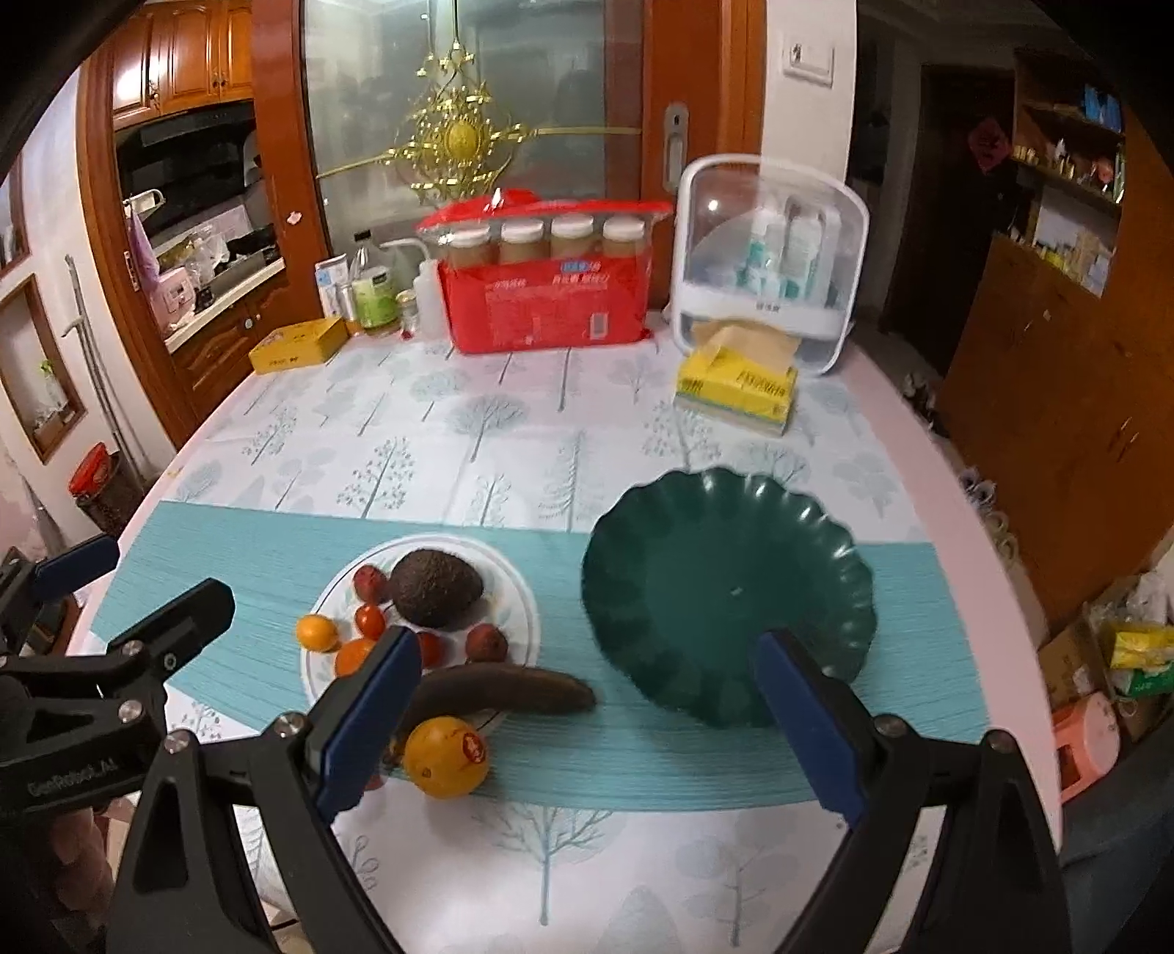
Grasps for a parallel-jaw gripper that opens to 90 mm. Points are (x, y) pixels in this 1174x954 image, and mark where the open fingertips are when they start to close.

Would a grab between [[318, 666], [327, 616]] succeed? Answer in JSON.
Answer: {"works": true}

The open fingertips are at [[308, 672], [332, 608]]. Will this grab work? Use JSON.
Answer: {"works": true}

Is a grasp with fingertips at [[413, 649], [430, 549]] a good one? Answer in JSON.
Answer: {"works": true}

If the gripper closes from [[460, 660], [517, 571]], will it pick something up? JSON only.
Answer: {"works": false, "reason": "misses"}

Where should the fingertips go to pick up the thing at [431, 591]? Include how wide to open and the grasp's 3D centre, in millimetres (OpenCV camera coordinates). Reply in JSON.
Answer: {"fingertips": [[386, 594], [485, 599]], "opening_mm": 81, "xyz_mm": [-116, 69, 317]}

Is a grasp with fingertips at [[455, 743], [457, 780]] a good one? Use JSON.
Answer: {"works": false, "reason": "too_narrow"}

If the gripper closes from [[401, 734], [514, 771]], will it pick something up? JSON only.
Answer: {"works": true}

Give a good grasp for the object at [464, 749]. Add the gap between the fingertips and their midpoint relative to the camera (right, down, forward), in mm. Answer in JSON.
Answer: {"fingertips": [[421, 809], [481, 716]], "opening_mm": 76, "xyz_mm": [-86, 162, 239]}

